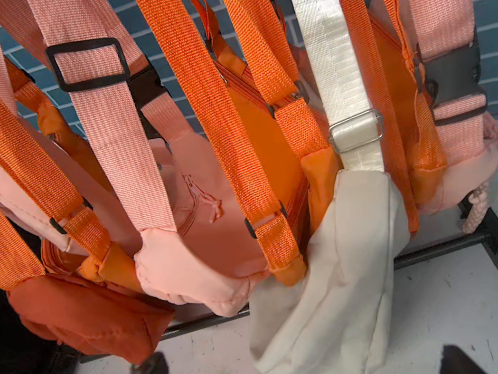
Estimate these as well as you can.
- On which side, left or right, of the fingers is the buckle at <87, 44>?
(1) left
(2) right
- (1)
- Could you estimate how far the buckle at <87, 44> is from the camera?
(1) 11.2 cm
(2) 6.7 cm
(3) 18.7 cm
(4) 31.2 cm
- (3)
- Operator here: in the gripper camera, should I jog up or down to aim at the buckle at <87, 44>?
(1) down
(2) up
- (2)
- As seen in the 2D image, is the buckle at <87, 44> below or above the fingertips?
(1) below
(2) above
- (2)
